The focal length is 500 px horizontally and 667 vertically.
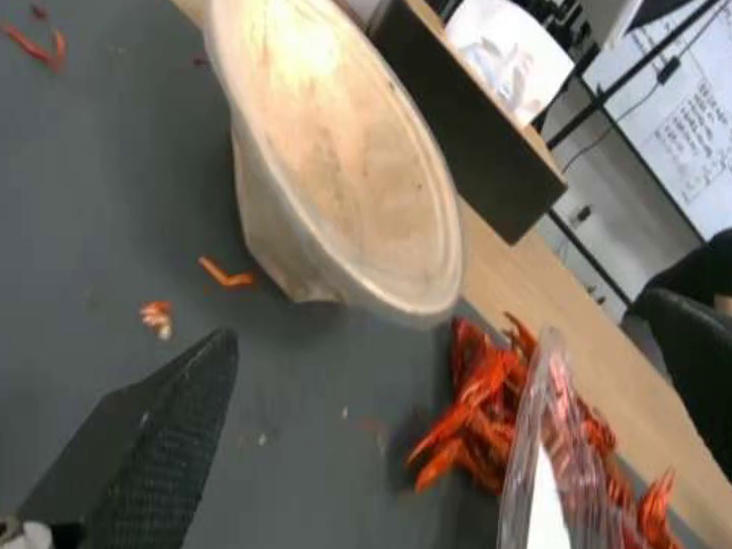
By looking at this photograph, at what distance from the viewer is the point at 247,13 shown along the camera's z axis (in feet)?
0.89

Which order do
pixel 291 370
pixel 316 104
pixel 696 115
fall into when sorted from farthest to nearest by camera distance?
pixel 696 115
pixel 316 104
pixel 291 370

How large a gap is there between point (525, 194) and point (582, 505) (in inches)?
10.71

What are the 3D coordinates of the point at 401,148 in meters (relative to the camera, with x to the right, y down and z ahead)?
(0.022, -0.057, 0.297)

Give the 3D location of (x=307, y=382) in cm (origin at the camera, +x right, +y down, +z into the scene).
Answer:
(-2.8, 4.0, 24.3)

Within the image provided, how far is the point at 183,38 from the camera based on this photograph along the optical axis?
0.33 metres

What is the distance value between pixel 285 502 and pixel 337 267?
7.8 centimetres

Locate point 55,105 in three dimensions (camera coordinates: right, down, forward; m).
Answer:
(-0.142, -0.058, 0.233)

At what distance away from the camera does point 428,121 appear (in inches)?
18.48

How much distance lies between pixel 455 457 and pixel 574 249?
282.4cm

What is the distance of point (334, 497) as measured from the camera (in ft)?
0.72

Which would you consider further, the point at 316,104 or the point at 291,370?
the point at 316,104

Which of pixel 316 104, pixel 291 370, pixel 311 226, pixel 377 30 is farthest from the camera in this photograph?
pixel 377 30

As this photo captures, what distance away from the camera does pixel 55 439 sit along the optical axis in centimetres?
16.4

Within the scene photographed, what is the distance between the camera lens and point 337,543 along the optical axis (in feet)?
0.68

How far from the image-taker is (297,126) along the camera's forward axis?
0.981ft

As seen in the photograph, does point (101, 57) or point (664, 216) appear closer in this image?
point (101, 57)

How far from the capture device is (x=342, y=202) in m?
0.29

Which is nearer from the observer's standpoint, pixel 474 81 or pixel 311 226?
pixel 311 226

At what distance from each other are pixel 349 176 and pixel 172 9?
6.05 inches

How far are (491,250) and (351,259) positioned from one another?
12.66 inches

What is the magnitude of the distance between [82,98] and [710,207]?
9.467ft

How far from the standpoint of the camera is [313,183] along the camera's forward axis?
287 millimetres
